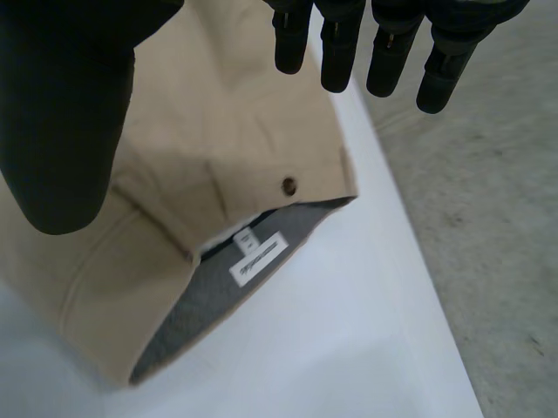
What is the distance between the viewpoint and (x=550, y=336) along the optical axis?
1.597 ft

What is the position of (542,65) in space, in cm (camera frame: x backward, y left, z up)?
(-48.6, -38.1, 20.1)

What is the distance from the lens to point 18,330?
168 millimetres

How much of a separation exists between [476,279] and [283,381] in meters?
0.419

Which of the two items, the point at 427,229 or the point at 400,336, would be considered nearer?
the point at 400,336

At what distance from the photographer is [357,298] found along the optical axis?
392 mm

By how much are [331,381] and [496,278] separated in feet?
1.200

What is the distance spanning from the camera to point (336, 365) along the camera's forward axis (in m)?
0.324

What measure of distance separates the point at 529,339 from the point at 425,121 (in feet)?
1.231

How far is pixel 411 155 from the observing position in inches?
24.12

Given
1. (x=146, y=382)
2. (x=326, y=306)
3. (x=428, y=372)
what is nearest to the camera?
(x=146, y=382)

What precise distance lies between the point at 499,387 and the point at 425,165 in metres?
0.370

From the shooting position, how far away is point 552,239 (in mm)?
484

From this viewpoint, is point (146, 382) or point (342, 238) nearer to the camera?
point (146, 382)

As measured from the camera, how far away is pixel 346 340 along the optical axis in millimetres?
349

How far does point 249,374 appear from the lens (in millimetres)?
253

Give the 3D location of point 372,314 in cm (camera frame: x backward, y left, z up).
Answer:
(-40.3, -11.4, -12.8)
